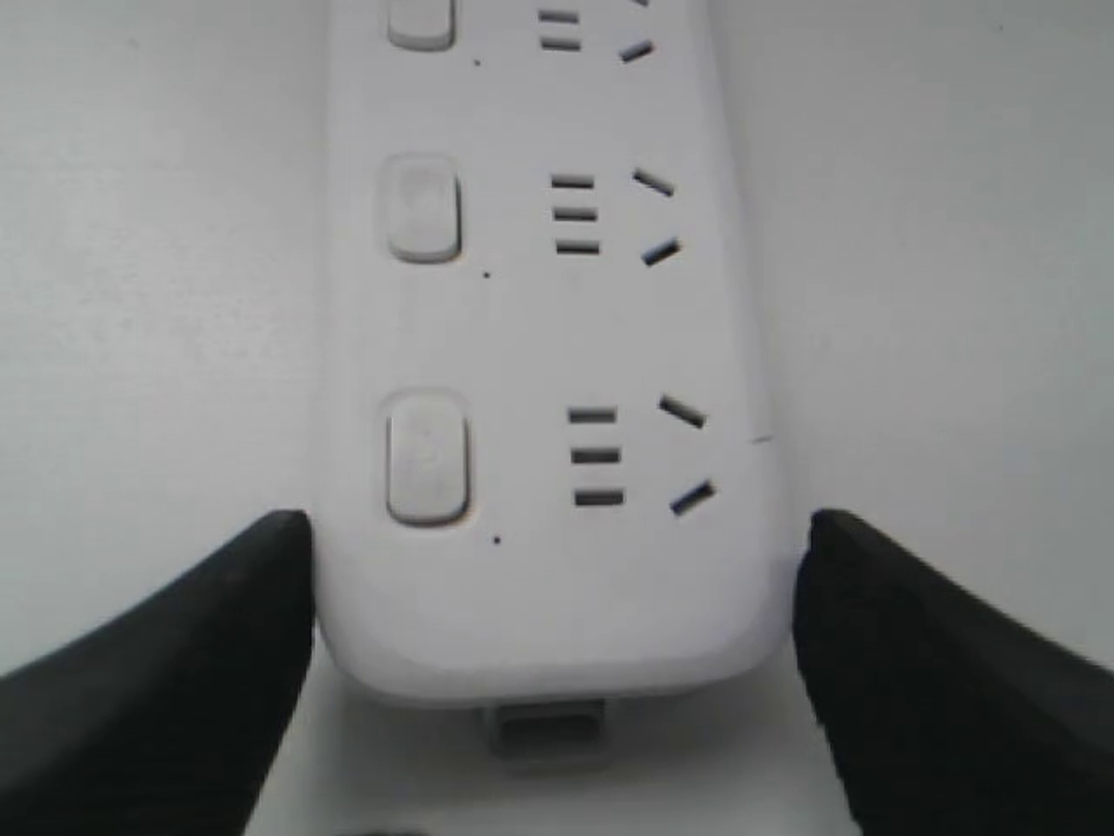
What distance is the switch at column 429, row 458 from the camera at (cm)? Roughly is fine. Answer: 12 cm
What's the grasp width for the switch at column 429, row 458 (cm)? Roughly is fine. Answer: 1 cm
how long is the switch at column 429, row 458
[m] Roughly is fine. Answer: 0.02 m
